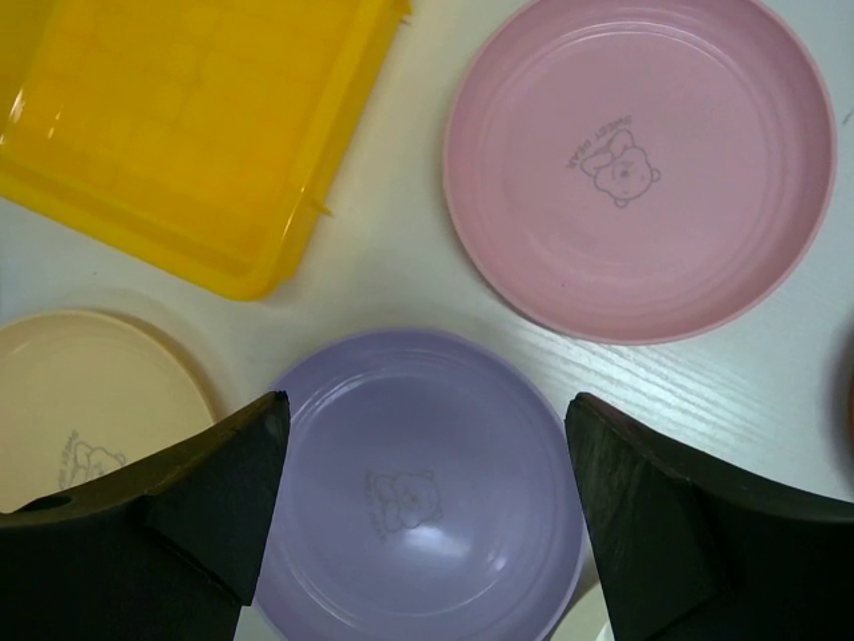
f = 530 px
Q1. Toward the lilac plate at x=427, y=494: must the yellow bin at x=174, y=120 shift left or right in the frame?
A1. right

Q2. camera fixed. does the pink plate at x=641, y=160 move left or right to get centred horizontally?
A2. left

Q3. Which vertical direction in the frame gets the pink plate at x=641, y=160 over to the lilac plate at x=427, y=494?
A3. down

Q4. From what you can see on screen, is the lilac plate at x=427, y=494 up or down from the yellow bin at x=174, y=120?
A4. down

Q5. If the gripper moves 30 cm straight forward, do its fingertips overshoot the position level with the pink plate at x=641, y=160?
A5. yep

